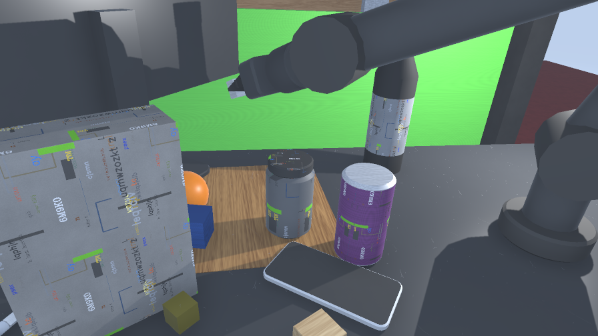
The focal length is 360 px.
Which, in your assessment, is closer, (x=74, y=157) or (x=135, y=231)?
(x=74, y=157)

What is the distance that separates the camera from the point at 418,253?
0.504 meters

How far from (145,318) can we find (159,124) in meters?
0.217

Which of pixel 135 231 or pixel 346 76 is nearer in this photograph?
pixel 135 231

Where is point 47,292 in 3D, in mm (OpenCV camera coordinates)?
(-215, 107, 312)

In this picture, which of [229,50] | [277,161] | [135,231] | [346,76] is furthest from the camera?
[229,50]

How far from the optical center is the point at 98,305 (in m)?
0.347

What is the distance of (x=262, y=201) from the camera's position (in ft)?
1.972

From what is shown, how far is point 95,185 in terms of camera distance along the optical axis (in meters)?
0.302

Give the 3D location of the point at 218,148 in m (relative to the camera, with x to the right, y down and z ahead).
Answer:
(-0.242, -0.059, 1.096)

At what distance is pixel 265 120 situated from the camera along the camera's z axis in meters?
1.075

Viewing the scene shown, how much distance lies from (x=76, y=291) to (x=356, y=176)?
30.7cm

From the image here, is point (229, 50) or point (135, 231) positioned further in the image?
point (229, 50)

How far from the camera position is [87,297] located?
33.7cm

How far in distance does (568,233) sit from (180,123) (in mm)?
921

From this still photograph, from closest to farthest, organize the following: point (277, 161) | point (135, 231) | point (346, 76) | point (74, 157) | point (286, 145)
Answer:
point (74, 157) < point (135, 231) < point (346, 76) < point (277, 161) < point (286, 145)

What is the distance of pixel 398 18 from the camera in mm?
423

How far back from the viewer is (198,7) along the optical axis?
2.153 feet

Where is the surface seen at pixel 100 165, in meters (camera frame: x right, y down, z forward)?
(-0.163, -0.002, 0.298)

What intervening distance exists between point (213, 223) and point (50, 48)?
0.305 m

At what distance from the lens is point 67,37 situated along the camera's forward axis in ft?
1.545

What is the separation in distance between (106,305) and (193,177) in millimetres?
220

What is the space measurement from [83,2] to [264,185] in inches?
14.74
